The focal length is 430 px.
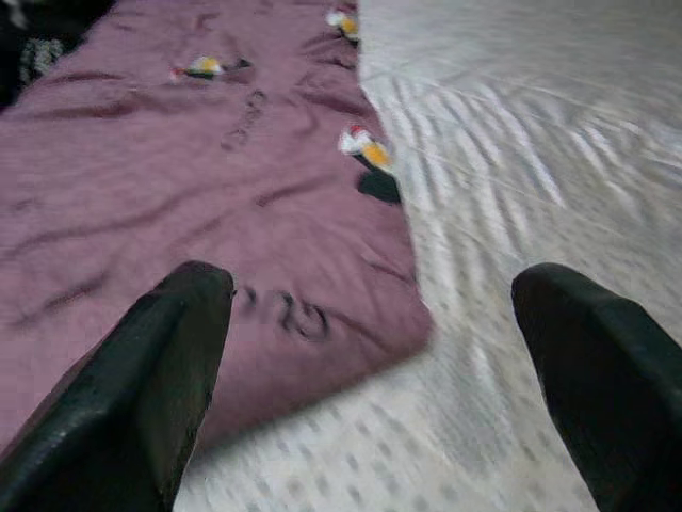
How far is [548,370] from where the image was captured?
0.089 meters

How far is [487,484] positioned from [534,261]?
0.686 ft

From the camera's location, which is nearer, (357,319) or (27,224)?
(357,319)

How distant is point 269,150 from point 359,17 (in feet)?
2.043

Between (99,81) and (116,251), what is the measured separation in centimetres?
37.9

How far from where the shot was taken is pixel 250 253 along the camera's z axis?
0.316 meters

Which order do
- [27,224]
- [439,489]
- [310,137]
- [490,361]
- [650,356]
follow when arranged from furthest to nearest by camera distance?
[310,137]
[27,224]
[490,361]
[439,489]
[650,356]

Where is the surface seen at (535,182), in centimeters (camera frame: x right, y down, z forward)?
(21.9, -7.9, 48.9)

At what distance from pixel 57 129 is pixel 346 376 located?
455 mm

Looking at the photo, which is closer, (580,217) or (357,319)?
(357,319)

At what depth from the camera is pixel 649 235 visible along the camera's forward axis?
0.426 meters

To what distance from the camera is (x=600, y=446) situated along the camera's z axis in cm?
7.1

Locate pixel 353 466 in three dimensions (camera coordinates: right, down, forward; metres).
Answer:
(0.007, 0.127, 0.258)

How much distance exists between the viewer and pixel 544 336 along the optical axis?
0.091m

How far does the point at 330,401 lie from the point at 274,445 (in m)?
0.045

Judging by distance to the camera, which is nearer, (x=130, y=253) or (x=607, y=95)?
(x=130, y=253)

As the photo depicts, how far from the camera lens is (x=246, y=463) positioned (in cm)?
25.6

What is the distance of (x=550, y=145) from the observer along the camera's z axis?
550 mm

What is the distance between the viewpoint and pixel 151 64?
644 mm

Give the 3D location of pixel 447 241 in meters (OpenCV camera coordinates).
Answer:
(0.100, -0.011, 0.411)

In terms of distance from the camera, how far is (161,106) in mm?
532

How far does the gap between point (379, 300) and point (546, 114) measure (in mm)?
475

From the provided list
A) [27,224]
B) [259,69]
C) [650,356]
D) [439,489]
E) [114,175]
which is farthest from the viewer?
[259,69]
